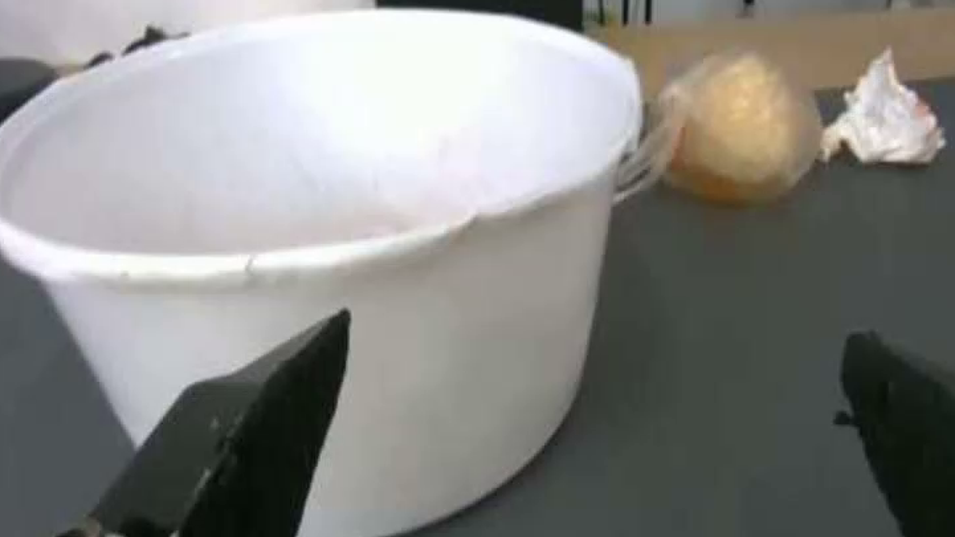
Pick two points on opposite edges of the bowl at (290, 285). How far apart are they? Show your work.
Physical size ≈ 16.3 cm
Opposite edges: (62, 320), (607, 238)
Size in the image = √((607 − 62)² + (320 − 238)²) = 551 px
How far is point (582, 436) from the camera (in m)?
0.255
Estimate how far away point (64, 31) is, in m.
0.683
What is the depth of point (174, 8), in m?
0.691
